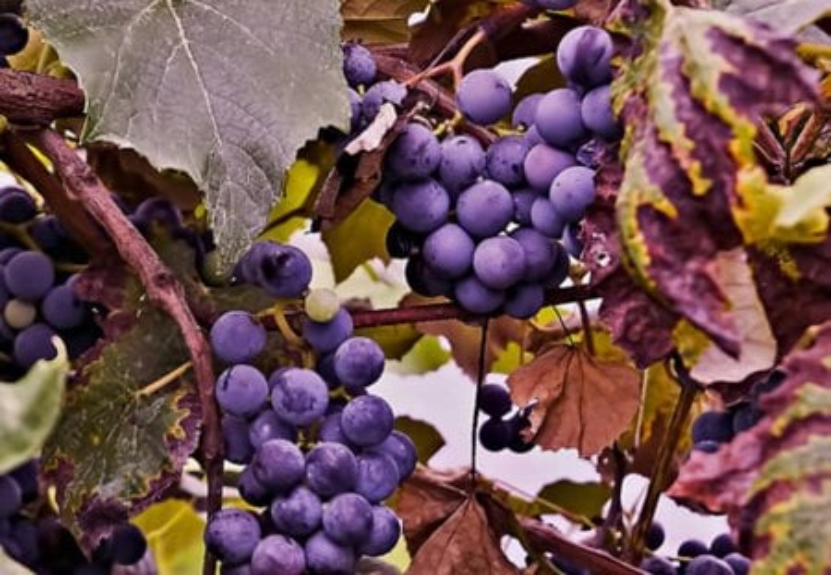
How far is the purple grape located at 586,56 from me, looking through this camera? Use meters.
0.692 meters.
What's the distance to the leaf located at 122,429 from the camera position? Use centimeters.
77.8 centimeters.
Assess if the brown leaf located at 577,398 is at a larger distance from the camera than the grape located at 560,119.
Yes.
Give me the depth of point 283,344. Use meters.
0.792 meters.
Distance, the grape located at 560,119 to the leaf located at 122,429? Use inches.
7.1 inches.
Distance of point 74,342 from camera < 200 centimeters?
Yes.
